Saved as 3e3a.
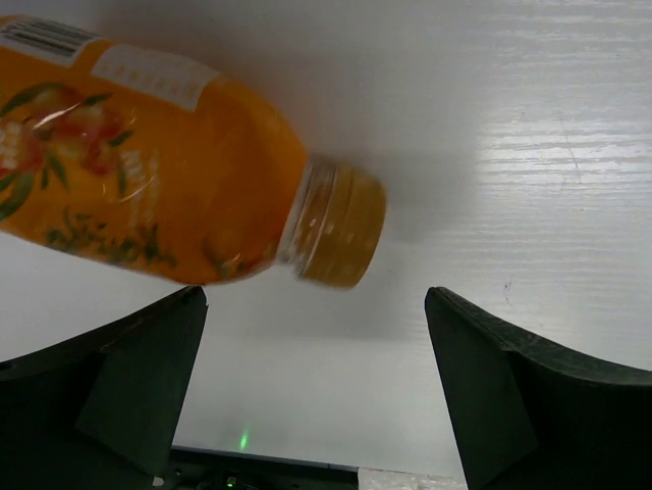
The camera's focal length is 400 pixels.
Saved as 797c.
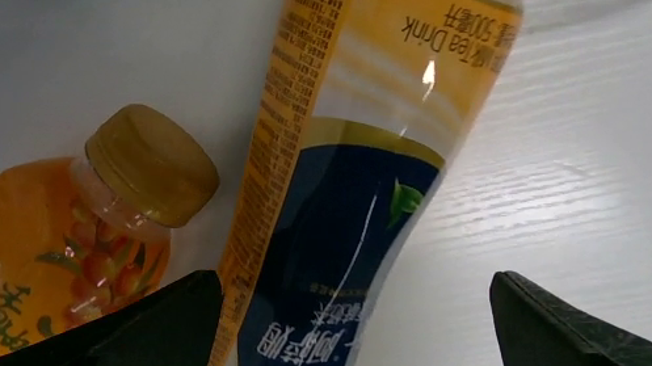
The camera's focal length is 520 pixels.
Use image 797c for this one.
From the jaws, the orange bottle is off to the left as seen in the photo.
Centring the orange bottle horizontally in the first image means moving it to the right.
